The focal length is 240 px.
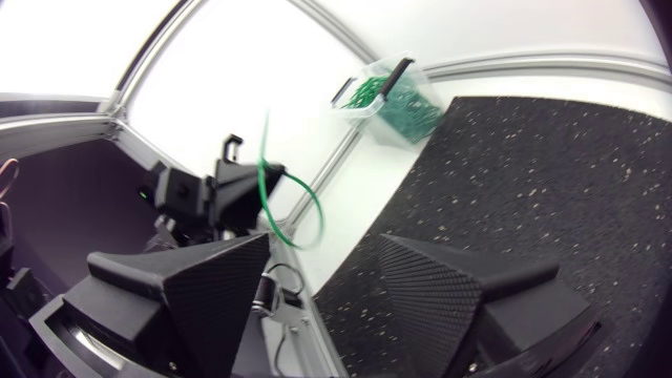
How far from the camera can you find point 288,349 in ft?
1.523

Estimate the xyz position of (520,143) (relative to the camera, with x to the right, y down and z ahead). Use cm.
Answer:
(31.3, -5.4, 28.9)

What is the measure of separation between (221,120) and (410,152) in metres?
0.587

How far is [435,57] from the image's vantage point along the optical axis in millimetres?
586

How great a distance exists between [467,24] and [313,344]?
2.475 ft

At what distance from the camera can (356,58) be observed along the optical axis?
799 millimetres

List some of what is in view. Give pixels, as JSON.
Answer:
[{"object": "transparent bin", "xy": [418, 114]}]

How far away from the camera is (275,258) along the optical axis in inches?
28.57

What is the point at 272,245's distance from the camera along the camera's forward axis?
2.615ft

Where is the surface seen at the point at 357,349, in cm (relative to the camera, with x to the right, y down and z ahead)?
(5.2, 28.8, 32.3)

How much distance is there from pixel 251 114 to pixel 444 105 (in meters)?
0.583

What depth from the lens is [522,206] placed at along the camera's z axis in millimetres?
243

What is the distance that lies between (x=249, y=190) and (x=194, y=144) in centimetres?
62.5

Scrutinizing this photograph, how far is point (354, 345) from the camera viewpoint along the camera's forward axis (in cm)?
33.3

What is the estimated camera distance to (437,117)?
19.70 inches

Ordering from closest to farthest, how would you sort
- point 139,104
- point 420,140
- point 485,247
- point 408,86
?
1. point 485,247
2. point 408,86
3. point 420,140
4. point 139,104

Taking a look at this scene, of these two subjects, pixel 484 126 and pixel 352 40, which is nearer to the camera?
pixel 484 126

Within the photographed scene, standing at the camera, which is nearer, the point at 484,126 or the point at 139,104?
the point at 484,126
